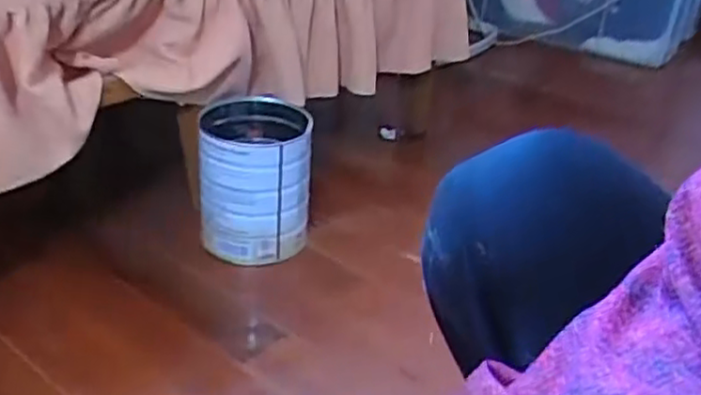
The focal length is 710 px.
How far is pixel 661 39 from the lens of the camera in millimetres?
1605

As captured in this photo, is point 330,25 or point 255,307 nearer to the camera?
point 255,307

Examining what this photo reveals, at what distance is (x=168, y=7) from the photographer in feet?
2.77

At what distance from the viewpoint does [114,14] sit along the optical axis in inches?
30.65

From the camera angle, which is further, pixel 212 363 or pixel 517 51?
pixel 517 51

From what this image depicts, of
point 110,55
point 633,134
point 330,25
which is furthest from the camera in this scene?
point 633,134

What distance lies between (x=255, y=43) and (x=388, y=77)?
0.990 feet

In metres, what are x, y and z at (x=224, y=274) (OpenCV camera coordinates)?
(-0.166, 0.100, 0.925)

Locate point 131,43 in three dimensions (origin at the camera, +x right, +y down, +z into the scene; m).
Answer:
(-0.264, -0.185, 0.847)

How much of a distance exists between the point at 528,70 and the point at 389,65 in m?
0.67

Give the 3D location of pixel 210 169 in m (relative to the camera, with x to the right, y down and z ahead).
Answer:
(-0.176, -0.035, 0.884)

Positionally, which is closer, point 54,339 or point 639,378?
point 639,378

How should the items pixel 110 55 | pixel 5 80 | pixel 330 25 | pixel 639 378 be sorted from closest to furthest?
pixel 639 378
pixel 5 80
pixel 110 55
pixel 330 25

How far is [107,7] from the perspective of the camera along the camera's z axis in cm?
77.3

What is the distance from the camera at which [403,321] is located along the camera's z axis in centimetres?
82.8

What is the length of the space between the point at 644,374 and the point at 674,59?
5.242 feet

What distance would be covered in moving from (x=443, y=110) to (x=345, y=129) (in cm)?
45.3

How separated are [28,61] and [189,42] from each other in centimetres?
22.1

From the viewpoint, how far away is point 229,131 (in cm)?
97.2

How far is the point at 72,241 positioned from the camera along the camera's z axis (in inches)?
35.17

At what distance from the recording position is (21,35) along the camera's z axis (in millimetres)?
704

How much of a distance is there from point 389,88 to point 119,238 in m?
0.50

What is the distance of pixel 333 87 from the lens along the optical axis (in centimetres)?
106.1
